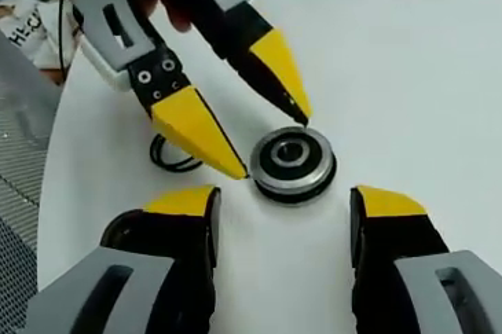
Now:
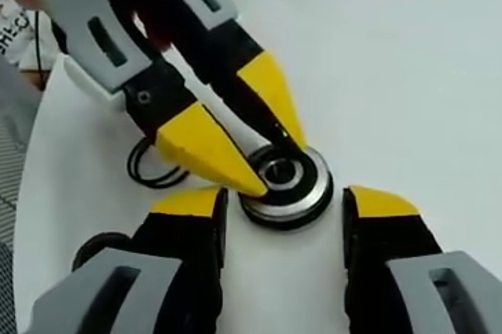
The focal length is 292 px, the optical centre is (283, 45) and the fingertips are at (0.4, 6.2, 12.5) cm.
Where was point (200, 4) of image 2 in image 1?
out of view
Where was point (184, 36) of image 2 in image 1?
[202, 16]
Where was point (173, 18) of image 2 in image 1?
[192, 1]
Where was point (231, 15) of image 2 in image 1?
out of view
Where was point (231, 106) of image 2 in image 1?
[245, 78]
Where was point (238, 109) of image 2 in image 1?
[251, 80]
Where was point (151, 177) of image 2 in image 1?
[173, 162]
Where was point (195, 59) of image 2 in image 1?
[213, 37]
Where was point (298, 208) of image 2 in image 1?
[303, 183]
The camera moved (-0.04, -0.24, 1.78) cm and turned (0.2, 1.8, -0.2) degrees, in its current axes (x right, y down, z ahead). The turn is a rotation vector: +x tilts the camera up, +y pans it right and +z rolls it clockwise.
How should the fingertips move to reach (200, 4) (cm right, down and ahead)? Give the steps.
Match in image 1: out of view, so can't triangulate
Estimated depth ≈ 13.1 cm
Right of the camera ≈ -3.9 cm
Down from the camera ≈ -1.9 cm
From the fingertips = (right, down, depth) - fingertips = (-3.9, -1.9, 13.1) - (0.4, 6.2, 12.5) = (-4.3, -8.1, 0.6) cm
Would closing now pinch that exact spot? no
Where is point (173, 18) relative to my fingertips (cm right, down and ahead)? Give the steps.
Match in image 1: (192, 1)
Lens distortion: too large to triangulate
Estimated depth ≈ 13.6 cm
Right of the camera ≈ -5.4 cm
Down from the camera ≈ -1.3 cm
From the fingertips = (right, down, depth) - fingertips = (-5.4, -1.3, 13.6) - (0.4, 6.2, 12.5) = (-5.8, -7.5, 1.1) cm
Would closing now pinch that exact spot? no
